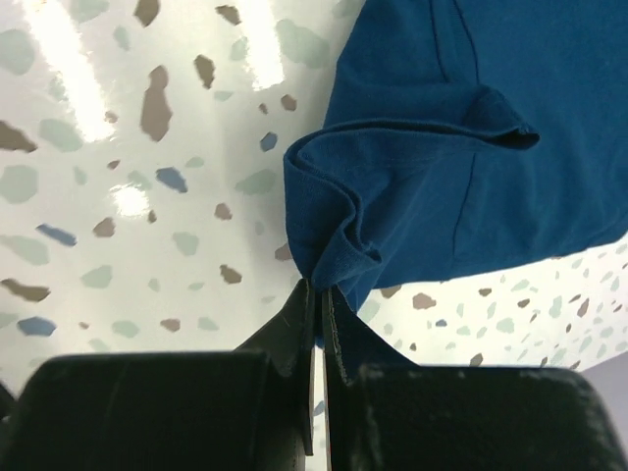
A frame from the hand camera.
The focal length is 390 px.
Seen from the camera, point (441, 329) lies at a depth of 29.7 cm.
From the look of it, point (104, 230) is 18.3 cm from the camera.
Looking at point (523, 294) and point (125, 140), what sits nearer the lens is point (125, 140).
Going straight from point (441, 329) to point (36, 16) covers 29.3 cm.
Comparing point (36, 16) with point (578, 155), the nearer to the camera is point (36, 16).
Point (29, 49) sits 14.4 cm from the camera.
